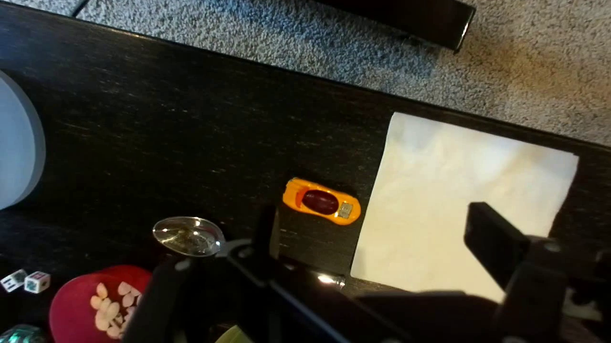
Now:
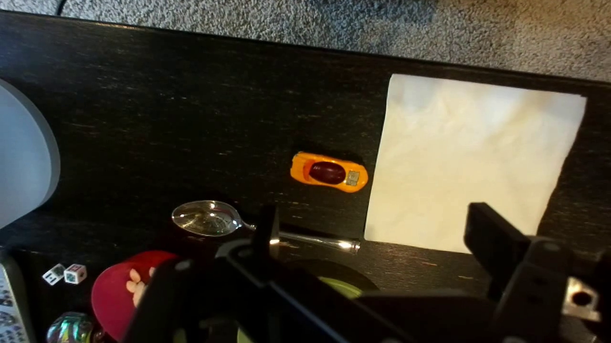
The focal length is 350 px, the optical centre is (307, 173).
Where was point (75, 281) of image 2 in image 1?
[36, 290]
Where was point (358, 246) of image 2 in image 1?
[343, 282]
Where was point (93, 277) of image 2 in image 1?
[56, 287]
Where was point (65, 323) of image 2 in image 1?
[14, 336]
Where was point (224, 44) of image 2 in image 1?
[233, 64]
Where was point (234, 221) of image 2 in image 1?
[217, 242]
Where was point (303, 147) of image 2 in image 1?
[298, 174]
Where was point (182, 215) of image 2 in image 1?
[164, 230]
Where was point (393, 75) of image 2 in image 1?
[395, 113]
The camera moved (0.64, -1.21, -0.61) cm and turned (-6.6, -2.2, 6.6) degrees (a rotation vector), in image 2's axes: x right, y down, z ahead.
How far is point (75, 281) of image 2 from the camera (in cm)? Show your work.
In image 1: (36, 290)
Lens distortion: small
With the camera's turn undone = (36, 290) rotated by (6.6, 2.2, -6.6) degrees = (78, 272)
Shift in y = 272 − 281 = -9 px, too small to triangulate
Estimated depth ≈ 41.7 cm
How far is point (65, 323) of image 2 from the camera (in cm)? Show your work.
In image 1: (14, 336)
Lens distortion: small
With the camera's turn undone = (14, 336) rotated by (6.6, 2.2, -6.6) degrees = (66, 314)
Shift in y = 314 − 323 = -9 px, too small to triangulate
Estimated depth ≈ 42.9 cm
